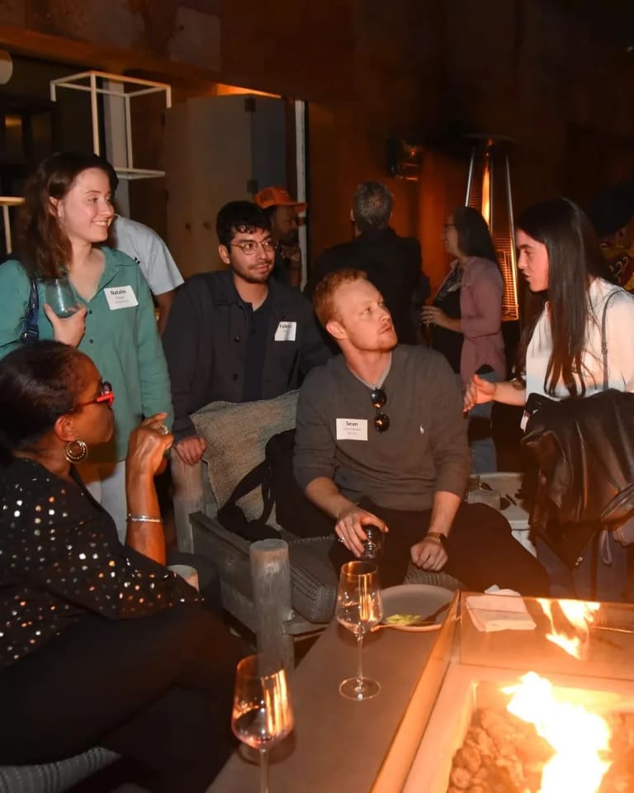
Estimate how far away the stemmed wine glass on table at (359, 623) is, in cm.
166.3
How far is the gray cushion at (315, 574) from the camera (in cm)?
248.6
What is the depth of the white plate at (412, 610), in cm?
199.9
